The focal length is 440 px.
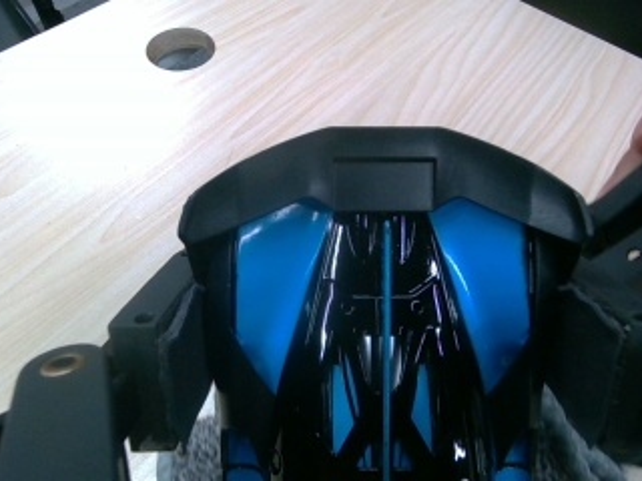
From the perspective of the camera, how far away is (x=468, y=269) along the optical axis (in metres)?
0.074

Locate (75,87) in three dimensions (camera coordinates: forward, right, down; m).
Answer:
(0.297, -0.167, -0.104)

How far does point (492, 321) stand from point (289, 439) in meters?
0.041

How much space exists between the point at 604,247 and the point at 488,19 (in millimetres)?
316

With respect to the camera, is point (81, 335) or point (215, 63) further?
point (215, 63)

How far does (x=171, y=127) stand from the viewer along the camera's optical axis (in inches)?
11.20

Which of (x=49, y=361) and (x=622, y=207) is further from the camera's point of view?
(x=622, y=207)

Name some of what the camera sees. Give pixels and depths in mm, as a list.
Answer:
- blue-black toy car (382, 331): 76 mm

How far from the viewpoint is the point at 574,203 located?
0.241ft

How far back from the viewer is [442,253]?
74mm

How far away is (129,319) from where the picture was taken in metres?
0.069

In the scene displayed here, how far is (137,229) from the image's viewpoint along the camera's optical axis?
24.5 centimetres

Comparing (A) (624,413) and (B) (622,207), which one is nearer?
(A) (624,413)

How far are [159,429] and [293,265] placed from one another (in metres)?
0.034

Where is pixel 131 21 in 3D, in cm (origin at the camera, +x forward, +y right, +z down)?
(33.5, -14.6, -16.9)

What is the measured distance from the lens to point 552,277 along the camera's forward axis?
0.248 ft

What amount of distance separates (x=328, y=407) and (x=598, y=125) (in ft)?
1.081

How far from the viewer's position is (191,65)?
1.050ft
